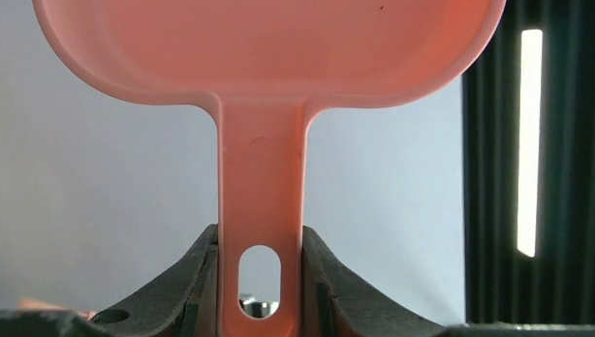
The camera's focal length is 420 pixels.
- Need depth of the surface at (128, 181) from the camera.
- Estimated at 70.5 centimeters.
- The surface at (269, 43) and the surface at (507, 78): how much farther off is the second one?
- Roughly 64.0 centimeters farther from the camera.
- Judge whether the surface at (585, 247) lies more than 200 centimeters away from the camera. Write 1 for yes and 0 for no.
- 0
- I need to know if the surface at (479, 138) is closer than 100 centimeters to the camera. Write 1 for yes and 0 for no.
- 1
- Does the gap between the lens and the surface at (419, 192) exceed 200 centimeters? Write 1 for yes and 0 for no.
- 0
